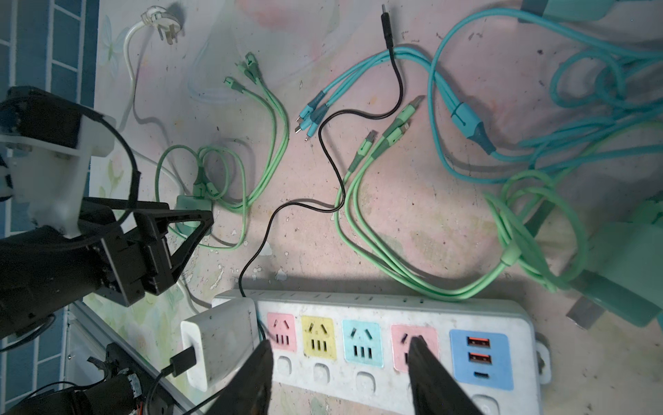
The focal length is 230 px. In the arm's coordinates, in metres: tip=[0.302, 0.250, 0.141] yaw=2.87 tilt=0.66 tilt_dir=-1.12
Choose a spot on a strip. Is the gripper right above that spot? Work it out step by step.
Strip: pixel (394, 315)
Going straight down, the gripper lands at: (399, 281)
Gap right in the picture ≈ 0.002 m
Gap up in the picture ≈ -0.020 m
Picture right, in the arm's axes = (cos(yaw), sin(yaw)) = (cos(2.87), sin(2.87)) = (-0.963, 0.268)
Picture up, in the arm's axes = (-sin(yaw), cos(yaw)) = (-0.268, -0.963)
Move = gap right · picture right + gap up · picture up = 0.002 · (-0.963, 0.268) + (-0.020) · (-0.268, -0.963) = (0.003, 0.020) m
Target = tip + move = (0.302, 0.250) + (0.003, 0.020) = (0.305, 0.270) m
Distance to move = √(0.003² + 0.020²) = 0.02022 m
Lined up (within 0.02 m)? 0.02022 ≥ 0.02, so no
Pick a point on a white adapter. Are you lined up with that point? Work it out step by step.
White adapter: pixel (218, 345)
Going straight down, the gripper lands at: (399, 281)
Gap right in the picture ≈ -0.138 m
Gap up in the picture ≈ -0.052 m
Picture right, in the arm's axes = (cos(yaw), sin(yaw)) = (cos(2.87), sin(2.87)) = (-0.963, 0.268)
Picture up, in the arm's axes = (-sin(yaw), cos(yaw)) = (-0.268, -0.963)
Move = gap right · picture right + gap up · picture up = -0.138 · (-0.963, 0.268) + (-0.052) · (-0.268, -0.963) = (0.147, 0.013) m
Target = tip + move = (0.302, 0.250) + (0.147, 0.013) = (0.449, 0.263) m
Distance to move = √(0.147² + 0.013²) = 0.148 m
Lined up (within 0.02 m)? 0.148 ≥ 0.02, so no
